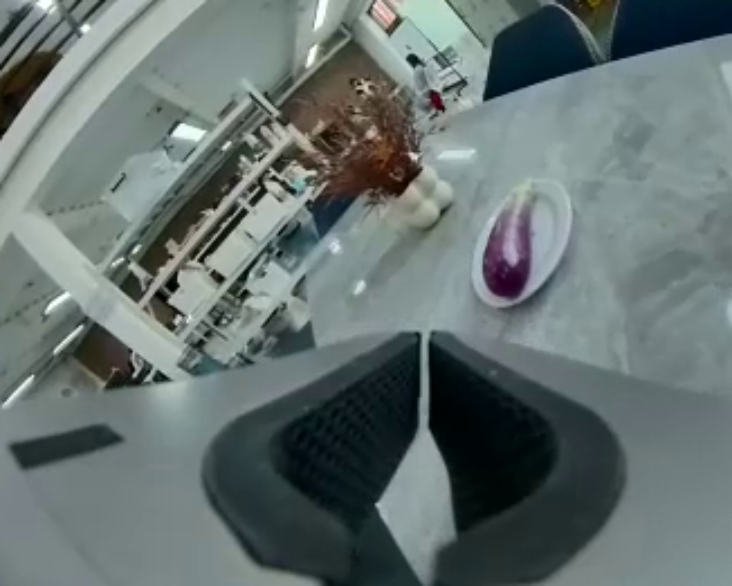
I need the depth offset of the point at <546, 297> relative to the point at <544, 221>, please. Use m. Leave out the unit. -0.05
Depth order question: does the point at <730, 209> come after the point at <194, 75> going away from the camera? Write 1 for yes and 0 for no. 0
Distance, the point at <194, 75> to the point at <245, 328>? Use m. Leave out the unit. 3.00
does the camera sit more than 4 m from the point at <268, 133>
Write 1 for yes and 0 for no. 0
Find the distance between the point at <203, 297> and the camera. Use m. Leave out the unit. 2.88
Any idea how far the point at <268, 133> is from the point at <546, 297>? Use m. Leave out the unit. 2.99
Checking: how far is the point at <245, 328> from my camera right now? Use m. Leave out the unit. 3.30
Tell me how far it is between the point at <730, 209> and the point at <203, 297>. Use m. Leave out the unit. 3.16
